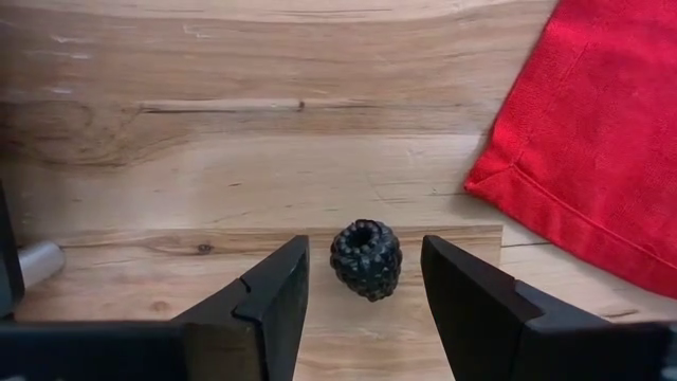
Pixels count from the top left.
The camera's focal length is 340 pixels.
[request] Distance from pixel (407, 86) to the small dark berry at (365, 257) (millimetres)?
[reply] 57 mm or so.
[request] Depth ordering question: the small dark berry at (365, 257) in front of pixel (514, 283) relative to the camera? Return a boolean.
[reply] False
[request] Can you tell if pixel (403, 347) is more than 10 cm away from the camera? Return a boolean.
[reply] True
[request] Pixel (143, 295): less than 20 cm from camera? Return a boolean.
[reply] True
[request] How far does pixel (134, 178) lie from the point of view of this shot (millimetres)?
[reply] It's 118 mm away.
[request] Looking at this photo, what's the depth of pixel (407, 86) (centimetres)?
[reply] The depth is 11.2 cm.
